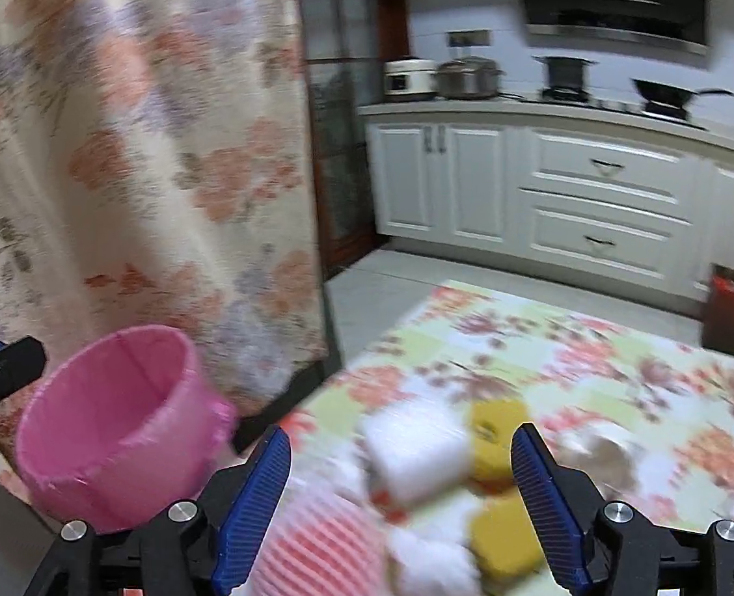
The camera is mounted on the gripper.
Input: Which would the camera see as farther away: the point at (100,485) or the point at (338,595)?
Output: Comparing how far the point at (100,485) and the point at (338,595) are from the camera, the farther is the point at (100,485).
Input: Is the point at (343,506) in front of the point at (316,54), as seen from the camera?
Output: Yes.
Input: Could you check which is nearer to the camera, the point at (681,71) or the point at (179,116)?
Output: Comparing the point at (681,71) with the point at (179,116), the nearer to the camera is the point at (179,116).
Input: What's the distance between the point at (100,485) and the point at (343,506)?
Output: Measured in 3D, the distance from the point at (100,485) to the point at (343,506) is 0.198 m.
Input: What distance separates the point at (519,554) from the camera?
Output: The point at (519,554) sits 0.195 m from the camera.
